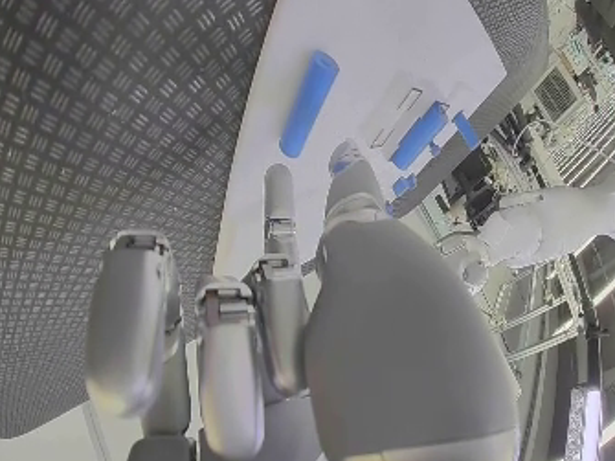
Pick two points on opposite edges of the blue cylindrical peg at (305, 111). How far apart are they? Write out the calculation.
True size ≈ 5.2 cm
Opposite edges: (288, 157), (327, 56)
Size in the image = √((327 − 288)² + (157 − 56)²) = 108 px
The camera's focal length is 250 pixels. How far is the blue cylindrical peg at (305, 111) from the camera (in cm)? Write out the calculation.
Depth = focal length × true size ÷ size in the image = 250 × 5.2 ÷ 108 = 12.0 cm
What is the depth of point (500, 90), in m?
0.331
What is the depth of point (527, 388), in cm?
169.8
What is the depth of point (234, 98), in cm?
10.5
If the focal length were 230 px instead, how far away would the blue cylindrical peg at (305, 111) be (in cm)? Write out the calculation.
Depth = focal length × true size ÷ size in the image = 230 × 5.2 ÷ 108 = 11.1 cm
